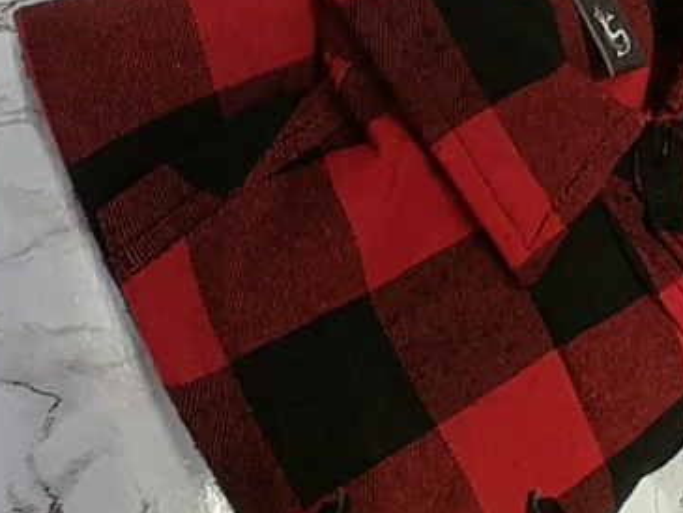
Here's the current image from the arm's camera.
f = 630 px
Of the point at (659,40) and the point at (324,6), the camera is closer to the point at (324,6).
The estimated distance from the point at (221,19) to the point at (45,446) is 4.5 in.
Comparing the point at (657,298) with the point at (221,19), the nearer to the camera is the point at (221,19).
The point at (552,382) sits 6.1 in from the camera.
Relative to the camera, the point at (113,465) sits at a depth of 5.9 in.
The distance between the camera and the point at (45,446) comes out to 5.7 in.
